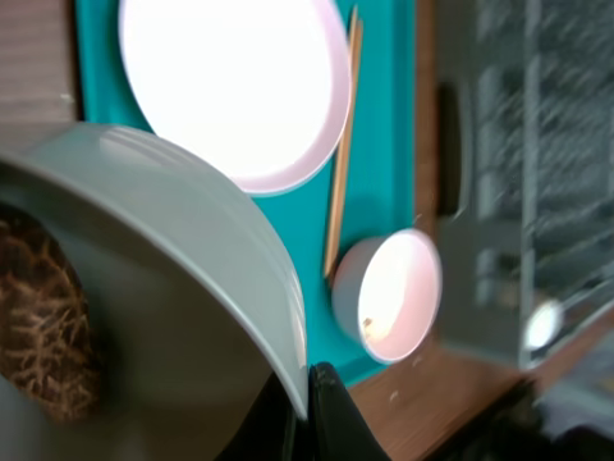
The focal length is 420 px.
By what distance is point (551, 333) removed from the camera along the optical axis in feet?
1.544

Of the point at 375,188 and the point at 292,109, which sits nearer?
the point at 292,109

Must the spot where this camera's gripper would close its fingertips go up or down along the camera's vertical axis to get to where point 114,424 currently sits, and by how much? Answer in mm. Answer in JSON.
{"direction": "down", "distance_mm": 28}

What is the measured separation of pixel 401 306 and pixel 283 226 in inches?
6.44

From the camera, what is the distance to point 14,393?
122mm

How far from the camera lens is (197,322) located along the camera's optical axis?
126 millimetres

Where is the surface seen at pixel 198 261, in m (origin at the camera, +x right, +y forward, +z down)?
(-0.018, 0.068, 0.005)

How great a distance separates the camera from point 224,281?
7.0 cm

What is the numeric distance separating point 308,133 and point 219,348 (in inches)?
9.90

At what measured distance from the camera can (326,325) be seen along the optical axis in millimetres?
386

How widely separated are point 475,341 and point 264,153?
334 mm

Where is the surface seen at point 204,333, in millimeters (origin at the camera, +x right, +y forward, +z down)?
(-31, 126, 31)

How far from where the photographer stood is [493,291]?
0.455m

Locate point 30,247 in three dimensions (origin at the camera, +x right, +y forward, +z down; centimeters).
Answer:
(-7.4, 11.1, 0.5)

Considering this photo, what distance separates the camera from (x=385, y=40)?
16.00 inches

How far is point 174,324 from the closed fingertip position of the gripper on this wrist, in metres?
0.054

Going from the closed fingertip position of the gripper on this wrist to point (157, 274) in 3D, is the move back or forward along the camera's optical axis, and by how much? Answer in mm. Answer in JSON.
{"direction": "forward", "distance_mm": 30}

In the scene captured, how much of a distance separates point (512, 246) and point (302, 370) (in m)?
0.417

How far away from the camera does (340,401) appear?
0.072m

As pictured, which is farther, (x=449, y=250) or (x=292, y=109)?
(x=449, y=250)

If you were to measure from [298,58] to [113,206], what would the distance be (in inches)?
12.00

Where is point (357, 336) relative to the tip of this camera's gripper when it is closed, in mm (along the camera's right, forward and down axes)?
(45, 268, 58)

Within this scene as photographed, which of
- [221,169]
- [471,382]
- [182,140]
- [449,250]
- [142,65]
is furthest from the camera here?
[471,382]

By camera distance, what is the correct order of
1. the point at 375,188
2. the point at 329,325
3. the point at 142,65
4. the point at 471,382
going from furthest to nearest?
the point at 471,382 > the point at 375,188 > the point at 329,325 > the point at 142,65

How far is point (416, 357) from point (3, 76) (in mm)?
457

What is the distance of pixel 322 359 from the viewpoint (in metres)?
0.386

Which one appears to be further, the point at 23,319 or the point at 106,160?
the point at 23,319
